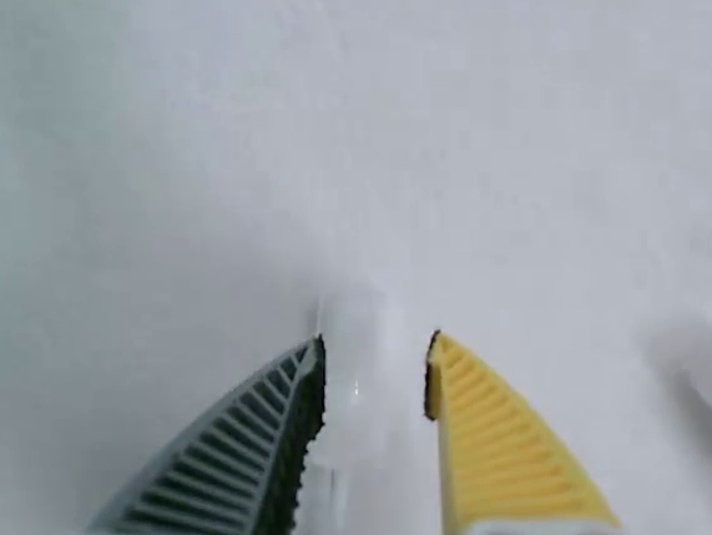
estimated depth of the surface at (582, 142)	137 mm
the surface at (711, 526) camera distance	139 mm
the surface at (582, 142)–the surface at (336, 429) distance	97 mm
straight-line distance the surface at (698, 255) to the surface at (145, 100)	149 mm
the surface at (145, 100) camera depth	156 mm
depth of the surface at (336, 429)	151 mm
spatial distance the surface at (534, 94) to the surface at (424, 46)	30 mm
